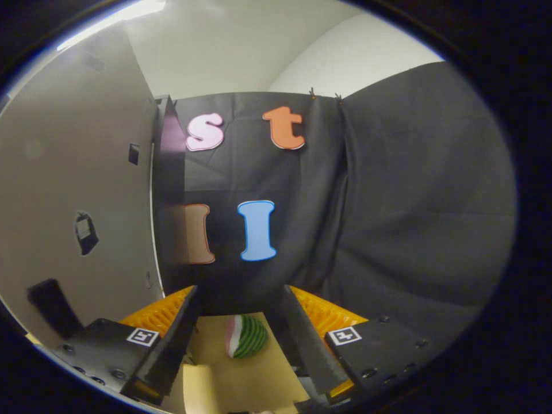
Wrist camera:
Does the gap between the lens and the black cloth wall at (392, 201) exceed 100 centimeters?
no
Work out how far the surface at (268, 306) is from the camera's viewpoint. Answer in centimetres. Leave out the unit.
85.1
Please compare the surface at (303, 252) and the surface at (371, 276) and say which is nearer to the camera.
surface at (371, 276)
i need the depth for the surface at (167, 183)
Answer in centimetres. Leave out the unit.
40.3
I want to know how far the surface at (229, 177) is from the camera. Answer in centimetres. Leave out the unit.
79.6
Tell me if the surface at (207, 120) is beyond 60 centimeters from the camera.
yes
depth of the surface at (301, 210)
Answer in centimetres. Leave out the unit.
85.9
